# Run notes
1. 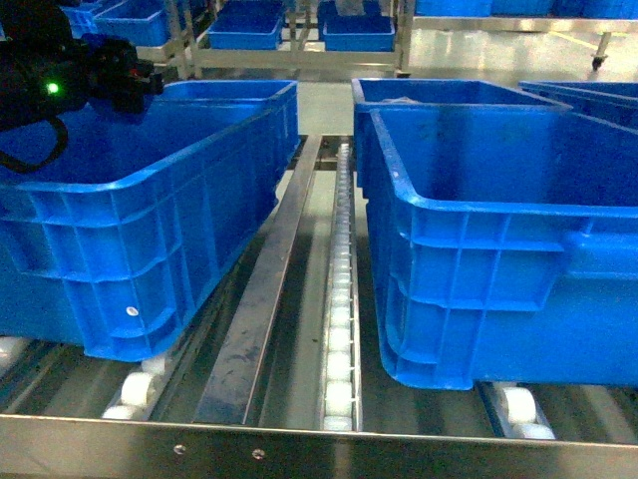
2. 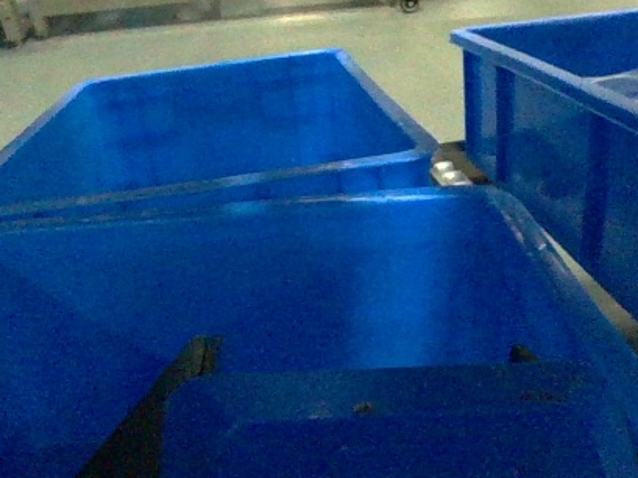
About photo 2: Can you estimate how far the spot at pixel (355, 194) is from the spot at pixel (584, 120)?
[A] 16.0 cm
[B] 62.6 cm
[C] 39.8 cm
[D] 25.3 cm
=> [D]
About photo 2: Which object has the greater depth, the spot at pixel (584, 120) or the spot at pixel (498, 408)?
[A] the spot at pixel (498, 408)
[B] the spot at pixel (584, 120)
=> [B]
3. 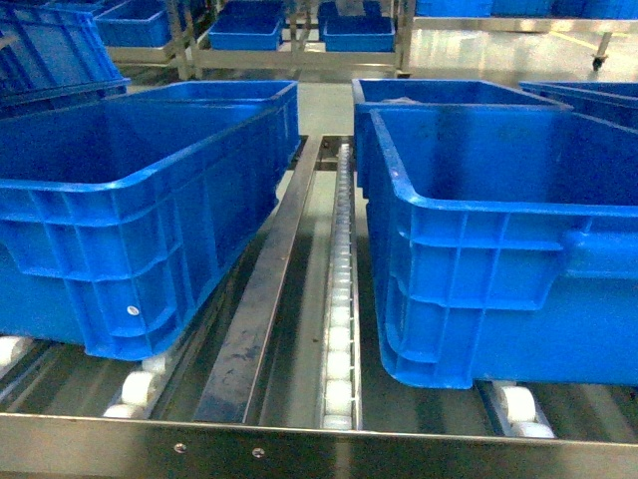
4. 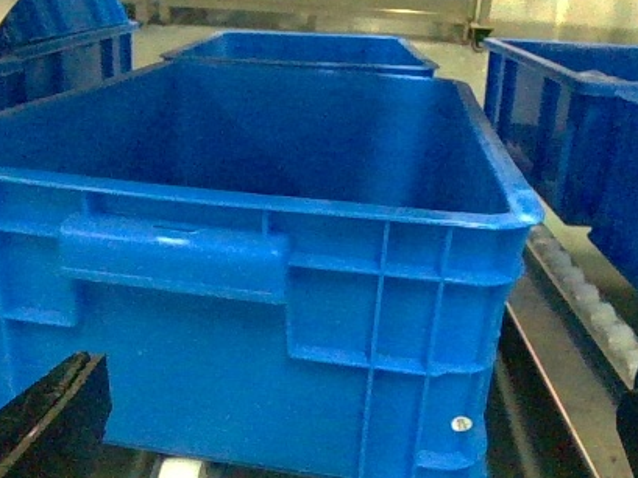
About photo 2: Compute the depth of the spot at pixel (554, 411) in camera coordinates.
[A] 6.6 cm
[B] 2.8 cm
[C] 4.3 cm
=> [A]
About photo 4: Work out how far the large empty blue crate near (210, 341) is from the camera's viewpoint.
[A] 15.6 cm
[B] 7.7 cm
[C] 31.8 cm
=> [C]
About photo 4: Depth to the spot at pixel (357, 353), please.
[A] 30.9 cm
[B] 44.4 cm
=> [A]
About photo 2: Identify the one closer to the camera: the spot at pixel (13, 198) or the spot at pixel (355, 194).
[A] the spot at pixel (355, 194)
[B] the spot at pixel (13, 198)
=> [A]
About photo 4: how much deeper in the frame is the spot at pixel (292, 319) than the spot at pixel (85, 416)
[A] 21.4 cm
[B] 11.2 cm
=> [A]
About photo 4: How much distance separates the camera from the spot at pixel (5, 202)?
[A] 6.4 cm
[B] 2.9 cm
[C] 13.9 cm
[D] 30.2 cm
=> [D]
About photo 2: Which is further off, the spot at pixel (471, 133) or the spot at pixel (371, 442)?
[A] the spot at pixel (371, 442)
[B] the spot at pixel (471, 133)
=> [B]
